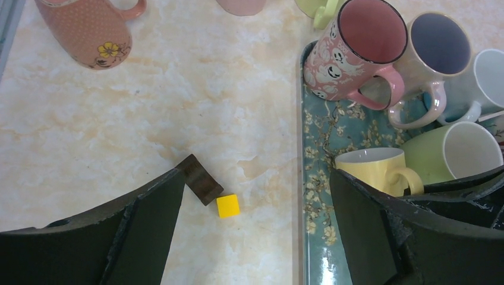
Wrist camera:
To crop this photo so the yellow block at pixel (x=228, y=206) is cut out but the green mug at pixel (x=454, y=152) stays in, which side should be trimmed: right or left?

Left.

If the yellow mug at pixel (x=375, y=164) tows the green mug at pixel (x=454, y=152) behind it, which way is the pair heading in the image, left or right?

Left.

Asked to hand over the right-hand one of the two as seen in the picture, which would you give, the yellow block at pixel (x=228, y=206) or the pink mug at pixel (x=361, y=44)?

The pink mug.

